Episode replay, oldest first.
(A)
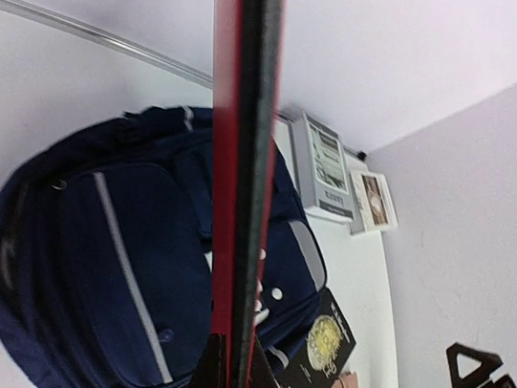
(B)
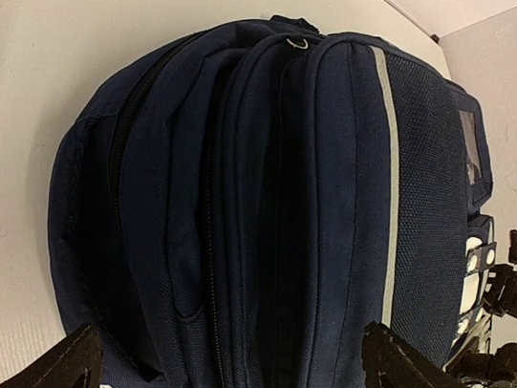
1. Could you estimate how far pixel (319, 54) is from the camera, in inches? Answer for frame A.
22.5 inches
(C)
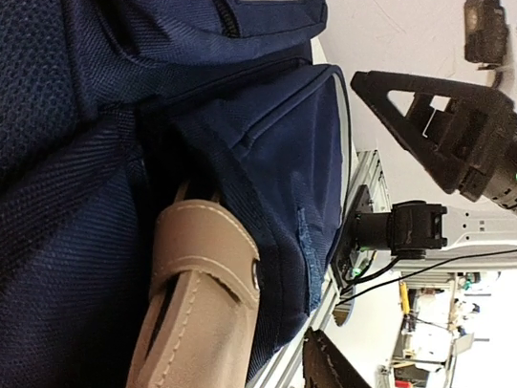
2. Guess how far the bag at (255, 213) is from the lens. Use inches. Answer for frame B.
5.1 inches
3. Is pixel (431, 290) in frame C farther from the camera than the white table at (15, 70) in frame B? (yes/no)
Yes
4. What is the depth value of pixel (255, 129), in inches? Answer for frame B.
5.2 inches
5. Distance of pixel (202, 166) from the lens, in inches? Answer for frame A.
16.2 inches
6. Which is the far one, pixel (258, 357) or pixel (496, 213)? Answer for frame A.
Pixel (496, 213)
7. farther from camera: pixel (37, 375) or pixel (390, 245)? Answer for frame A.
Pixel (390, 245)
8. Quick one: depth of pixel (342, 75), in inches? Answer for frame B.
5.6 inches
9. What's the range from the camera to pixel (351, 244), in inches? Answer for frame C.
20.1 inches
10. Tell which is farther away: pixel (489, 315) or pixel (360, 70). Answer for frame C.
Pixel (489, 315)
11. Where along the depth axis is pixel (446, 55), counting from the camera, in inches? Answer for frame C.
18.1 inches
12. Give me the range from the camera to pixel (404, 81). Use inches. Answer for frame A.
26.0 inches
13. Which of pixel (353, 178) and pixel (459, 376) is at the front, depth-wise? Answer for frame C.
Pixel (353, 178)
